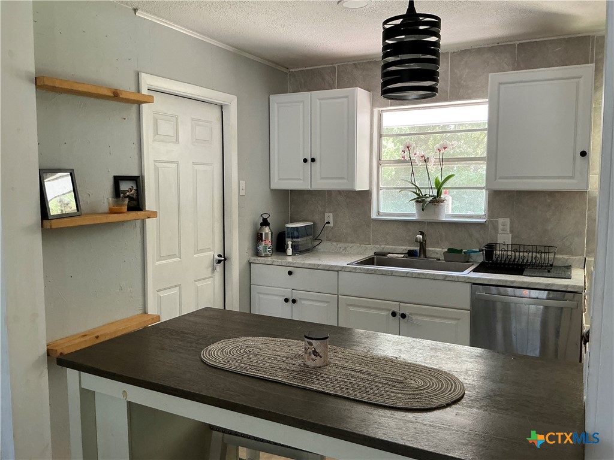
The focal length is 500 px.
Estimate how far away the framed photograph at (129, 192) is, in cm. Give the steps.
Opposite edges: (128, 175), (128, 210)
Real size: about 19.3 cm
Apparent size = 210 - 175 = 35 px
Depth = focal length * real size / apparent size = 500 * 19.3 / 35 = 275.7 cm
